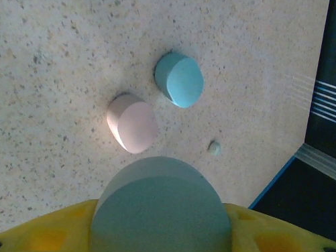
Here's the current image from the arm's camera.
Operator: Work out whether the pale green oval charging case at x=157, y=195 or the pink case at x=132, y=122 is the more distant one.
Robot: the pink case
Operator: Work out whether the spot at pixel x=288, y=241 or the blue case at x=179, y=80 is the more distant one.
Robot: the blue case at x=179, y=80
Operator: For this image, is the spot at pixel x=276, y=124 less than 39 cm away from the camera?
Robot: nope
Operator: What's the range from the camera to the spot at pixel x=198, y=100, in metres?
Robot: approximately 0.324 m
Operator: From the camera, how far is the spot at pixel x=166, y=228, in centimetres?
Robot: approximately 6.9 cm
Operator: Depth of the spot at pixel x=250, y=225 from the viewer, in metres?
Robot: approximately 0.071 m
